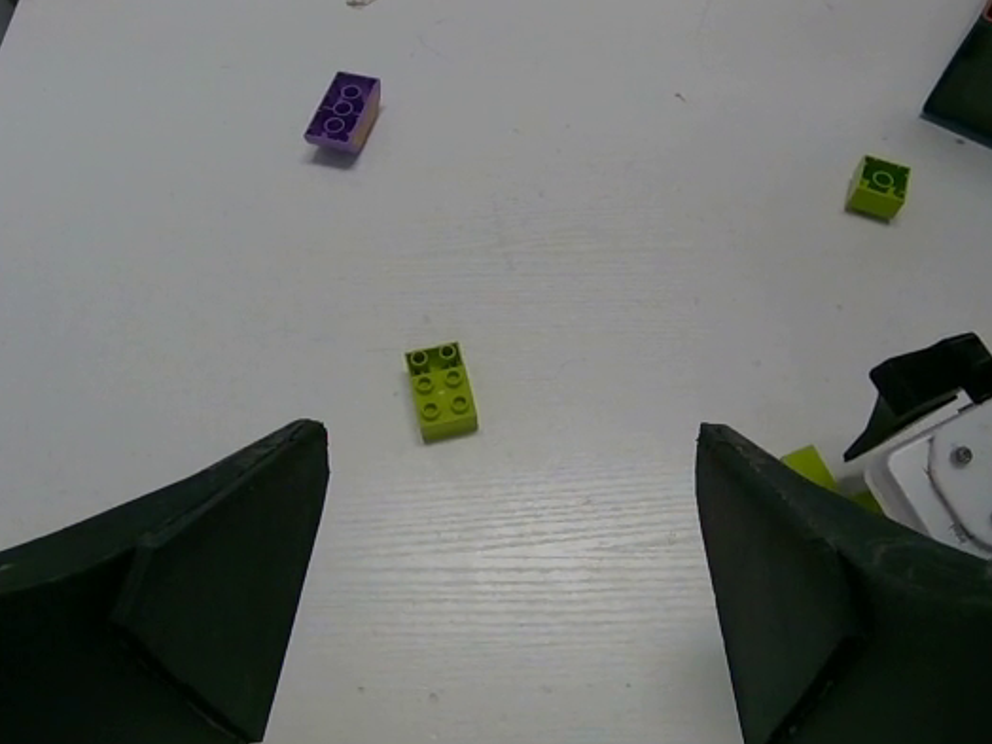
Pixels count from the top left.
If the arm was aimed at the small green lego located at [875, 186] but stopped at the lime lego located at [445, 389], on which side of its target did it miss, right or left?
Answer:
left
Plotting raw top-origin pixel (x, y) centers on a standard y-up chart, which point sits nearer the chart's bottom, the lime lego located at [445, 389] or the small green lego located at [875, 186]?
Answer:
the small green lego
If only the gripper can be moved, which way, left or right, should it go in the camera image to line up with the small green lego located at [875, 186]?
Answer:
right
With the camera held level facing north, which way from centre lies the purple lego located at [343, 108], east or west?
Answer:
west
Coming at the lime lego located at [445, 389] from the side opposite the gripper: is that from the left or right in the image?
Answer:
left
